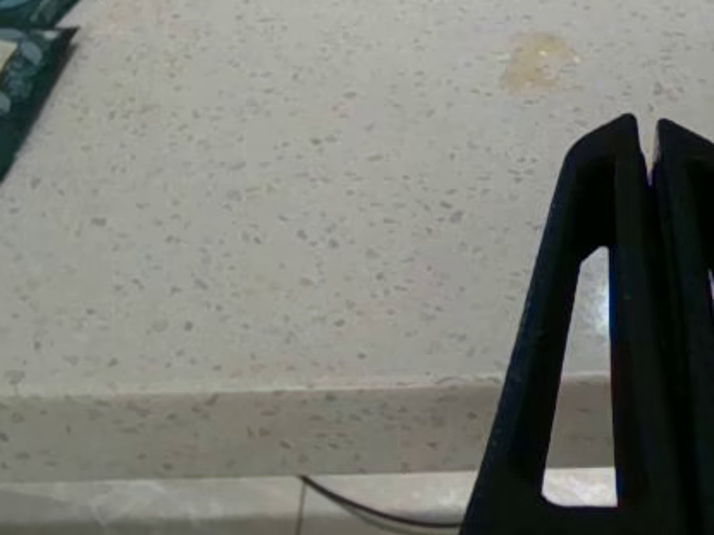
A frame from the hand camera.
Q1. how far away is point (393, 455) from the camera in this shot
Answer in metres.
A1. 0.325 metres.

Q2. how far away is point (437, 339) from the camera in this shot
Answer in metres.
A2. 0.317 metres.

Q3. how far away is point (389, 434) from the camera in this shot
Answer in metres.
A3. 0.318 metres.

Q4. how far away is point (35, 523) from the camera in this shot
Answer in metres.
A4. 1.374 metres.

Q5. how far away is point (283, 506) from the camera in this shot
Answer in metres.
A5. 1.337 metres.

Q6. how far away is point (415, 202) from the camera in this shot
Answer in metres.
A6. 0.361 metres.

